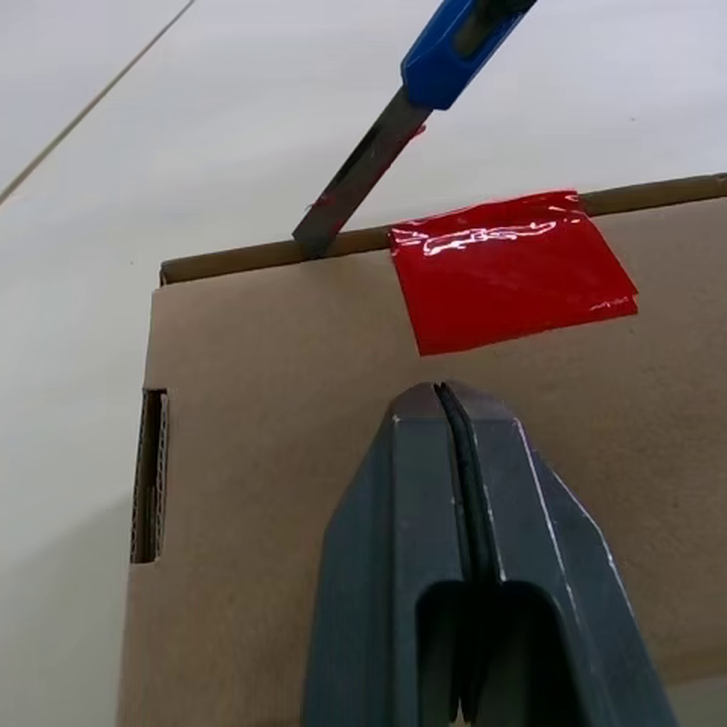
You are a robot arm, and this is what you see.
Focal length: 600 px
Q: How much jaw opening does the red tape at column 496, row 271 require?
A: 0.046 meters
